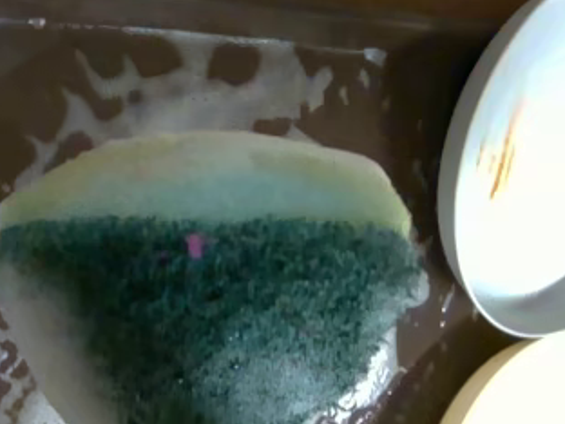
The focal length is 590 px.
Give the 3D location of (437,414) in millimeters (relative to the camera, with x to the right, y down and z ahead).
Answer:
(82, 109, 323)

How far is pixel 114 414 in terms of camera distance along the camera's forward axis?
0.225ft

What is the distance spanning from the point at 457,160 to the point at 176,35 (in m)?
0.130

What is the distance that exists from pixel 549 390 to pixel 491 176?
155 mm

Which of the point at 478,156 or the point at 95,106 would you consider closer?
the point at 95,106

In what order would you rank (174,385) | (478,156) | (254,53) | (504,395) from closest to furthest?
(174,385) < (254,53) < (478,156) < (504,395)

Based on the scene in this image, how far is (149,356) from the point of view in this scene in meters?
0.067

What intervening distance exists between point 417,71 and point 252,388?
23.4 cm

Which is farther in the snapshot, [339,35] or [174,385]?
[339,35]

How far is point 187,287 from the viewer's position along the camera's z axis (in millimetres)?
66

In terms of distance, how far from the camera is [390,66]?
26.9cm

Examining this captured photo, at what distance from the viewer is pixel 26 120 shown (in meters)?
0.193

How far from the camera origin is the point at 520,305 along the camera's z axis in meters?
0.333

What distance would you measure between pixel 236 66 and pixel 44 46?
0.073m

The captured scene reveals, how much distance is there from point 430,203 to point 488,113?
0.160 ft

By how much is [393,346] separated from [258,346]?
0.242 meters

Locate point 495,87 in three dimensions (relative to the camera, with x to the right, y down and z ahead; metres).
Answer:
(0.095, -0.056, 0.279)

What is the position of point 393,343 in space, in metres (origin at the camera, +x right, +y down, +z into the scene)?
(0.054, 0.066, 0.298)

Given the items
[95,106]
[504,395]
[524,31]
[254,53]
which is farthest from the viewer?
[504,395]

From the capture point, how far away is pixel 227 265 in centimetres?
6.6

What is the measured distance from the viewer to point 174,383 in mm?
67

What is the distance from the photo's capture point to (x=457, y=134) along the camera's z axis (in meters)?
0.264

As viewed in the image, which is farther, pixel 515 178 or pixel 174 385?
pixel 515 178
